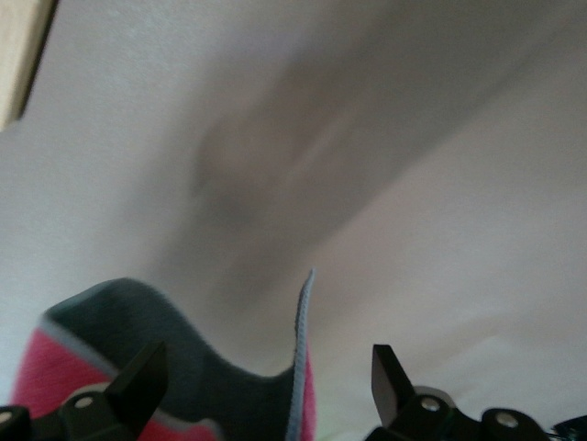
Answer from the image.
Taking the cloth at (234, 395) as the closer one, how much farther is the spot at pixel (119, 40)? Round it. ~3 centimeters.
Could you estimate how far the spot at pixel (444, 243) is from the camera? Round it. ~34 centimeters.
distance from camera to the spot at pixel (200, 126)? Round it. ~26 centimeters.
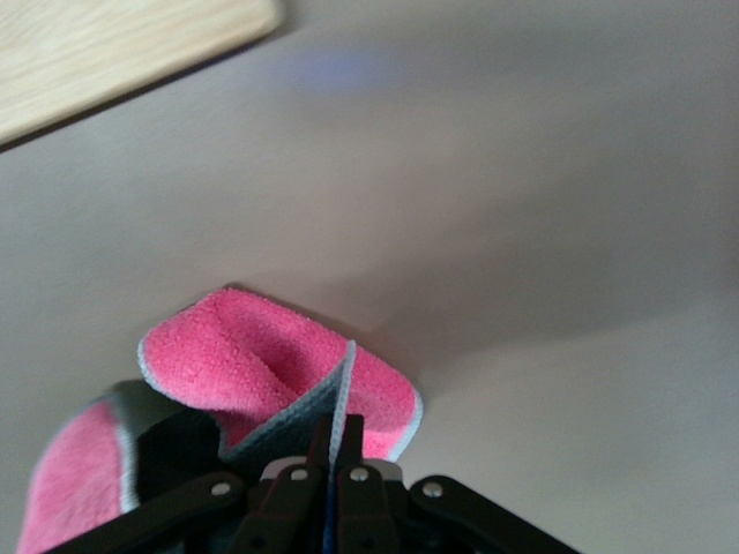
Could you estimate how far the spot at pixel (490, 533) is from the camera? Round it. ~9 centimeters.
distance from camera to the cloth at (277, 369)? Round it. ~19 centimeters.
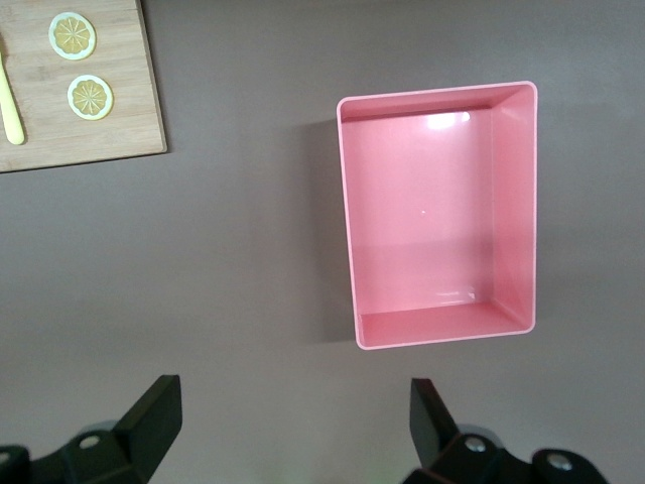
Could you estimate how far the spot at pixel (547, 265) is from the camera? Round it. ~60 centimeters.
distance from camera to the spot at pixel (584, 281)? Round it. ~61 centimeters.
